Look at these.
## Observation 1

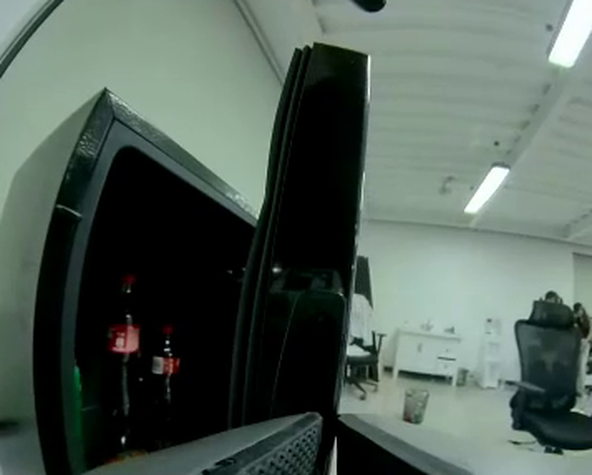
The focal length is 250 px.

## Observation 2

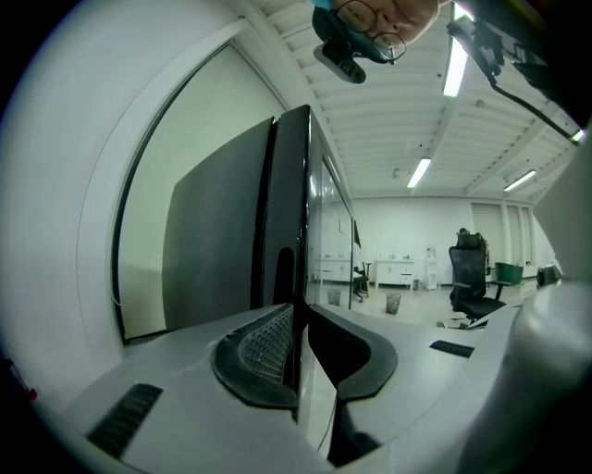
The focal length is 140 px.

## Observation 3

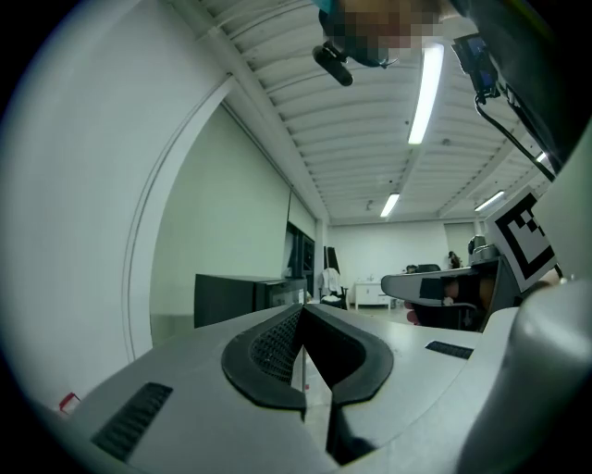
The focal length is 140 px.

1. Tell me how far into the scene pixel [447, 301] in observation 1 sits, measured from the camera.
11.5 ft
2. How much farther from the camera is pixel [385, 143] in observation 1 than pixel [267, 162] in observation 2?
8.8 ft
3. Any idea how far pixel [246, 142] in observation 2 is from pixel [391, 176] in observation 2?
13.1 ft
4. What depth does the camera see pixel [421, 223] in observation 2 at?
10.4 ft
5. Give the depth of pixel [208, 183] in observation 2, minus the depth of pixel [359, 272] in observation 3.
-12.5 ft
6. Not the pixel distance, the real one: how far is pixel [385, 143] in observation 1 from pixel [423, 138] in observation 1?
1.4 ft
